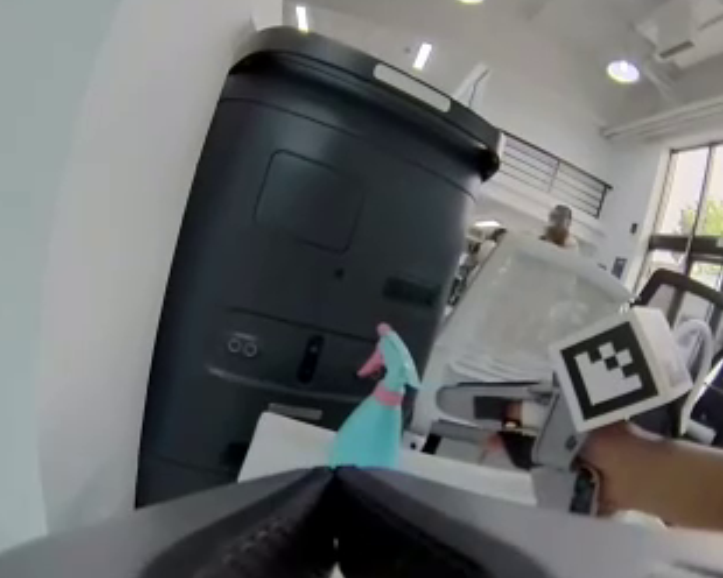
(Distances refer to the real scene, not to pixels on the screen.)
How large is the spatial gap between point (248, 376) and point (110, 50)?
18.80 inches

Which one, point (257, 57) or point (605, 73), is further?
point (605, 73)

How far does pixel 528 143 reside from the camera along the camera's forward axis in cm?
574.3

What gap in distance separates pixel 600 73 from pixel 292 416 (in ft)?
25.066

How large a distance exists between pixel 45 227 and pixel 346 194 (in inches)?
16.16

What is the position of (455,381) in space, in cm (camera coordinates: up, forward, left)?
(-23.5, 87.2, -24.4)

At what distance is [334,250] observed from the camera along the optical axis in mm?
553

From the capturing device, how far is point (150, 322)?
1.405 feet

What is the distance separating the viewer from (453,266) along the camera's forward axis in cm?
67.8

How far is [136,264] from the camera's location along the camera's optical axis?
0.350 m

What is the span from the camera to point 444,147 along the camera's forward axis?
58.3 centimetres

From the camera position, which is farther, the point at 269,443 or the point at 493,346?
the point at 493,346

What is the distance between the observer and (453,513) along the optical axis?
7.5 cm

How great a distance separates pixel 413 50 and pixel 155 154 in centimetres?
643.5

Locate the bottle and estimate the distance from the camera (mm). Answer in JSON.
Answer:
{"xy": [371, 409], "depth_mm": 365}

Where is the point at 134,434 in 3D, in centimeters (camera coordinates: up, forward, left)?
(-22.2, 44.9, 34.5)

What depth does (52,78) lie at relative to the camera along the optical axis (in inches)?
7.28

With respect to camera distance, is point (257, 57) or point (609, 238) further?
point (609, 238)
